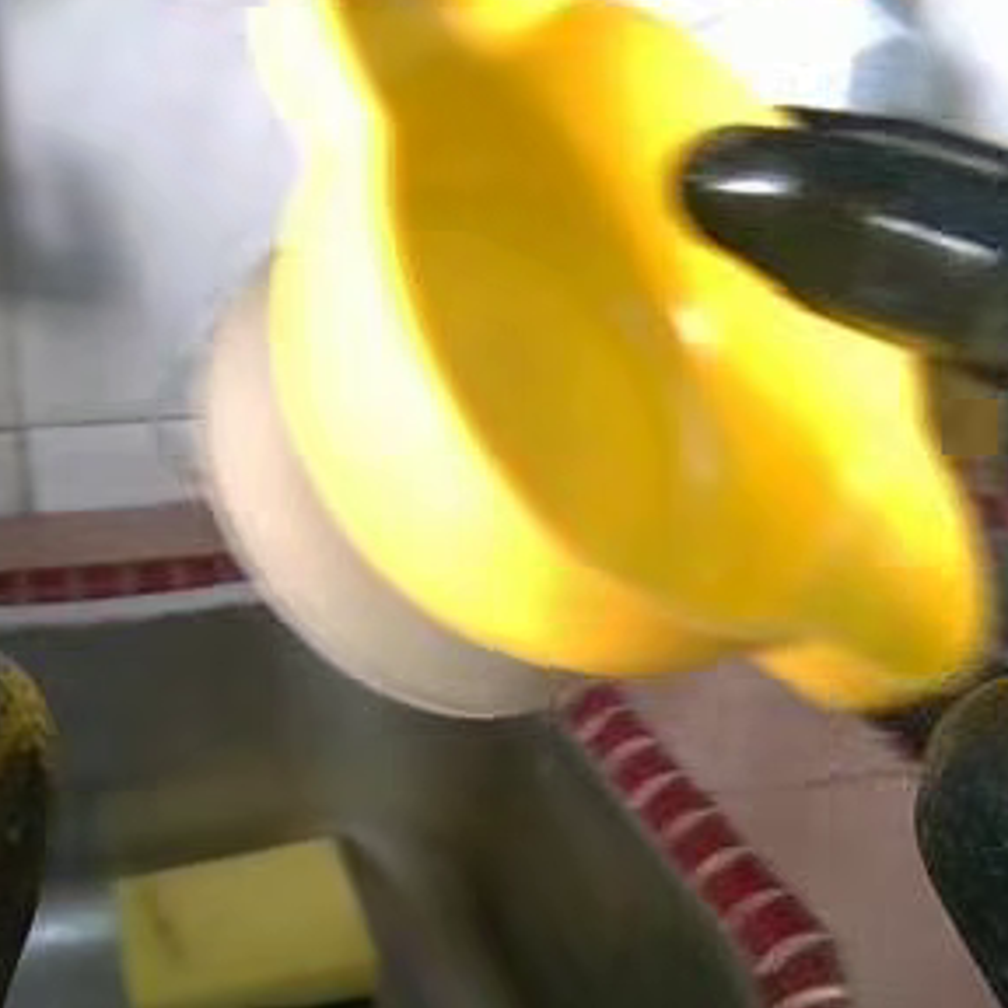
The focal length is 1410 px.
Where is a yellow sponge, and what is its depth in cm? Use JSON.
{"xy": [246, 936], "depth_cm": 53.7}
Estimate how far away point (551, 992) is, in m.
0.480
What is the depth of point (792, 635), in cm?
21.1
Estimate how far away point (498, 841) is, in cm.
52.0
